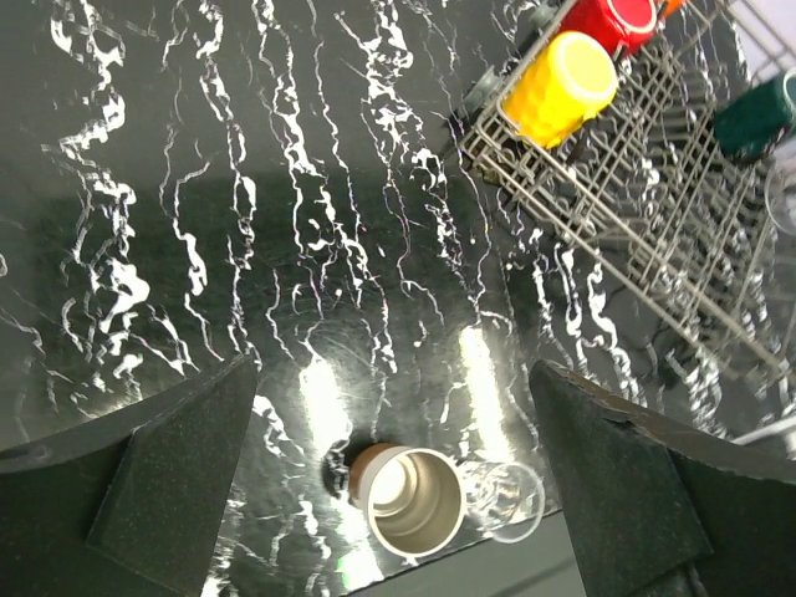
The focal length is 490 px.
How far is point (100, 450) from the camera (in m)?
0.072
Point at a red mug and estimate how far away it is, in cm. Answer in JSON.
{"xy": [620, 24], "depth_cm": 50.0}
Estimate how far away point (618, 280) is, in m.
0.571
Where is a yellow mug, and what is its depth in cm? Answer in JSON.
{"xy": [570, 83], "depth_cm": 46.1}
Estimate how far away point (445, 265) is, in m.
0.495
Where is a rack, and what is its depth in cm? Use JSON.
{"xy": [651, 192], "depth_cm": 61.1}
